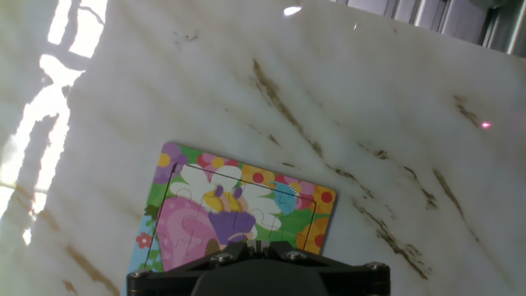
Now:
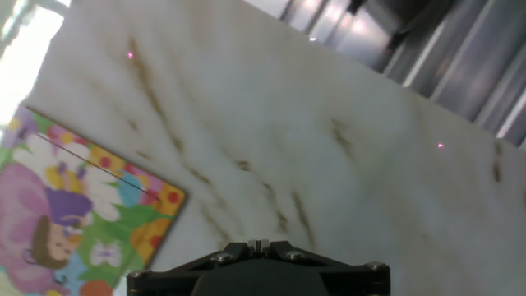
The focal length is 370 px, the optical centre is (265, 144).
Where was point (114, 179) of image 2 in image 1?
[269, 191]
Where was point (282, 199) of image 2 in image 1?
[423, 177]
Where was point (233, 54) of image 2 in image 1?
[353, 57]
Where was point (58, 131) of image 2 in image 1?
[209, 159]
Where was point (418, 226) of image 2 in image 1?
out of view
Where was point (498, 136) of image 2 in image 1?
out of view
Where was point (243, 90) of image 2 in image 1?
[368, 86]
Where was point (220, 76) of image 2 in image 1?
[345, 79]
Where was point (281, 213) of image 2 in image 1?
[426, 191]
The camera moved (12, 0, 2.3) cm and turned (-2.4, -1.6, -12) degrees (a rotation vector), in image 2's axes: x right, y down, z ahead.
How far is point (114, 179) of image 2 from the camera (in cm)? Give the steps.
In image 1: (269, 191)
Lens distortion: small
With the camera's turn undone = (269, 191) rotated by (2.4, 1.6, 12) degrees = (271, 176)
Disparity in x = 271 - 114 = 157 px
Pixels from centre = 271 - 265 = 6 px
Depth = (focal length * move right - pixels from centre * move ahead) / disparity = (370 * 12 - 6 * 2.3) / 157 = (4440 - 13.8) / 157 = 4426.2 / 157 = 28.2 cm
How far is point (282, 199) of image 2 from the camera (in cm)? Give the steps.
In image 1: (423, 177)
Lens distortion: small
With the camera's turn undone = (423, 177) rotated by (2.4, 1.6, 12) degrees = (426, 195)
Disparity in x = 426 - 282 = 144 px
Pixels from centre = 426 - 265 = 161 px
Depth = (focal length * move right - pixels from centre * move ahead) / disparity = (370 * 12 - 161 * 2.3) / 144 = (4440 - 370.3) / 144 = 4069.7 / 144 = 28.3 cm
